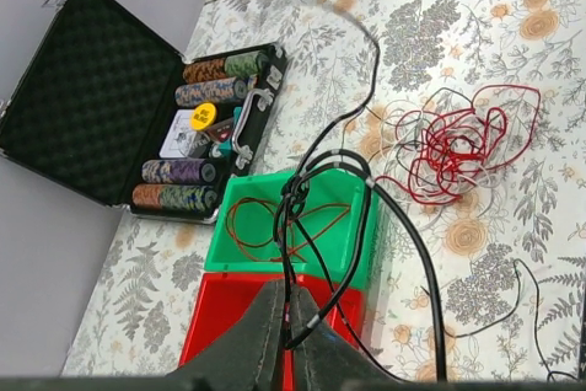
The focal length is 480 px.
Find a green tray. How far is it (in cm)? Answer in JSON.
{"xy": [335, 186], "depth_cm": 53.2}
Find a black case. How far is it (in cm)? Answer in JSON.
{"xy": [90, 110], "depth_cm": 74.3}
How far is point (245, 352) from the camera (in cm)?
8.9
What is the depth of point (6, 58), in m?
0.686
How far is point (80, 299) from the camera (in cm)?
78.8
